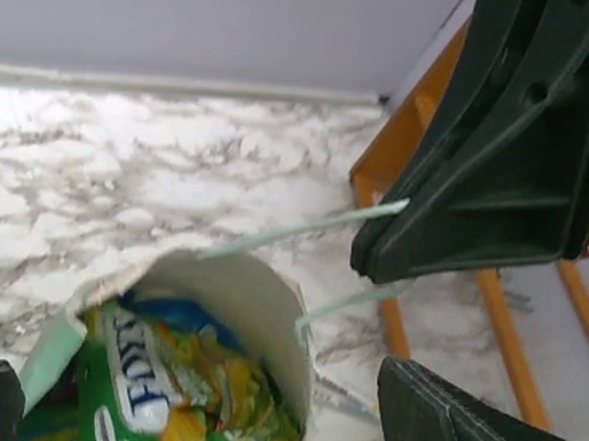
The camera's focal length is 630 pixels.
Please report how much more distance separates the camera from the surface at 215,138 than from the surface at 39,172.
16.8cm.

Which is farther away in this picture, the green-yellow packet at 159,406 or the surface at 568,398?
The surface at 568,398.

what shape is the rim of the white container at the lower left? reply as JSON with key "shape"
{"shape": "round"}

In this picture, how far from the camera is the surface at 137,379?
30.8cm.

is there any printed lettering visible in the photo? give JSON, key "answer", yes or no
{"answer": "yes"}

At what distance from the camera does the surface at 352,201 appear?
84.9cm.

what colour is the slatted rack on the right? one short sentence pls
The rack is orange-brown.

